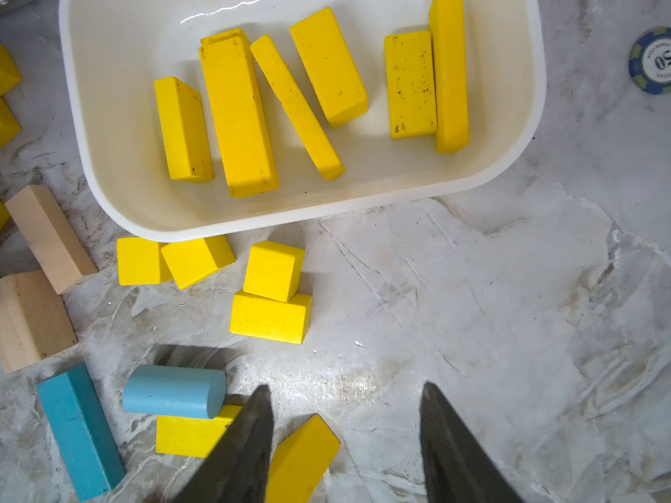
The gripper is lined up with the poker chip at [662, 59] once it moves 20 cm to the right and 9 cm up.
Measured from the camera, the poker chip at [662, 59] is 20 cm away.
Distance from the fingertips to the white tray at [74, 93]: 20 cm.
